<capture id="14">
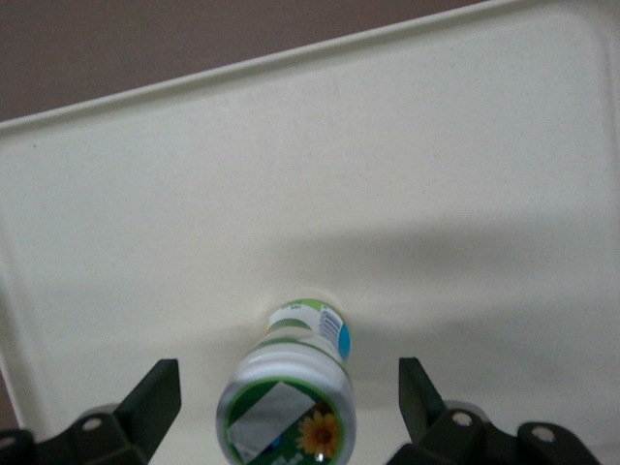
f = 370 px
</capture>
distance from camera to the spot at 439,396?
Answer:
10.8 centimeters
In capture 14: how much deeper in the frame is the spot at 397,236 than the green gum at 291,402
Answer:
7.9 centimeters
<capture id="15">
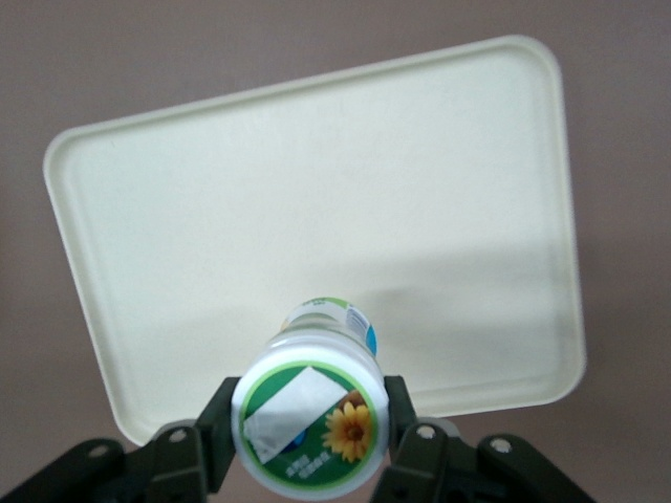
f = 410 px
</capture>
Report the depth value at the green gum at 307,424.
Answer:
13.2 centimeters
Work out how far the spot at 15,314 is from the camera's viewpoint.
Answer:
35.6 centimeters
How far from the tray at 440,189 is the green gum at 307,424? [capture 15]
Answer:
22.0 centimeters
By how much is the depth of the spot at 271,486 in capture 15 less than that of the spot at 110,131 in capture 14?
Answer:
8.5 centimeters
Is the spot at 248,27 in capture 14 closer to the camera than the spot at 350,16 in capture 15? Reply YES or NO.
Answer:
YES
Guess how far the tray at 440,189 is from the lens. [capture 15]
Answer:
30.6 centimeters
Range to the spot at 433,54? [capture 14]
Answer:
19.8 centimeters
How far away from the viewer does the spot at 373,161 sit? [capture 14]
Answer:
20.8 centimeters
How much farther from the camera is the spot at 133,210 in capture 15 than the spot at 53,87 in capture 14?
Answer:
11.0 centimeters
